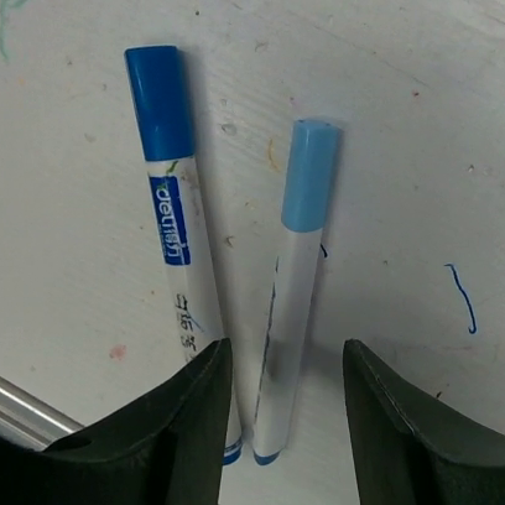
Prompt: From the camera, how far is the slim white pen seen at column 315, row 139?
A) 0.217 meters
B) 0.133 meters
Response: B

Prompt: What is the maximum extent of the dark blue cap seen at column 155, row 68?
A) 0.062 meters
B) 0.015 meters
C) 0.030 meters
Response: C

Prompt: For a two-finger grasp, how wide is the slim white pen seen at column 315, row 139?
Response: 0.012 meters

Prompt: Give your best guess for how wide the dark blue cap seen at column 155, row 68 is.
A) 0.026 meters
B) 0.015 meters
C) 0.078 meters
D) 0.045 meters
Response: B

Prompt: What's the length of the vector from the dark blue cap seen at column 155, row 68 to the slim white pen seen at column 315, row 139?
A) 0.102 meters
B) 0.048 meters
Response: B

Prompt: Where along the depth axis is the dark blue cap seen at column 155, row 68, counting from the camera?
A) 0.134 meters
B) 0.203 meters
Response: A

